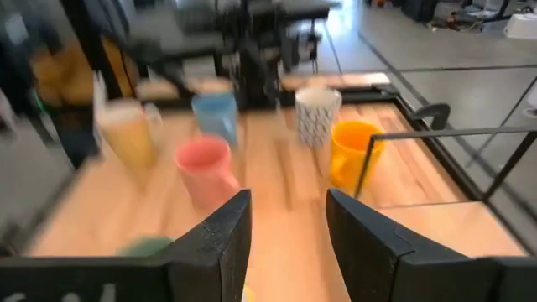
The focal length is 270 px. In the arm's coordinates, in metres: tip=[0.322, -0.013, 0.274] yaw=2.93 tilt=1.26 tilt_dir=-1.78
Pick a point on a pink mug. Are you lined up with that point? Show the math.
Pink mug: at (204, 154)
Spot straight below the gripper: below the image
Offset right in the image ≈ -0.119 m
Offset up in the image ≈ 0.286 m
Image right, in the arm's axes = (cos(yaw), sin(yaw)) = (cos(2.93), sin(2.93)) = (-0.978, 0.210)
Image up, in the arm's axes = (-sin(yaw), cos(yaw)) = (-0.210, -0.978)
Move = offset right × image right + offset up × image up = -0.119 × (-0.978, 0.210) + 0.286 × (-0.210, -0.978) = (0.056, -0.305) m
Target = tip + move = (0.322, -0.013) + (0.056, -0.305) = (0.378, -0.318) m
Distance to move = √(0.056² + (-0.305)²) = 0.310 m
Lined up (within 0.02 m)? 0.310 ≥ 0.02, so no
